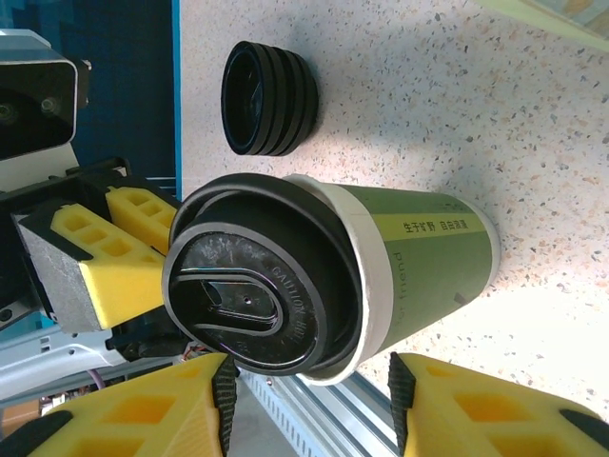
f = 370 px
Prompt: If I push the green paper cup @ (425, 247) from its right side, will it move toward the centre or away from the centre of the photo?
Response: toward the centre

Prompt: If the aim is to nudge the lid @ (261, 276) so it ends up nearer the green paper cup @ (425, 247), should the gripper contact the lid @ (261, 276) on its left or right side from the camera's perspective?
Response: left

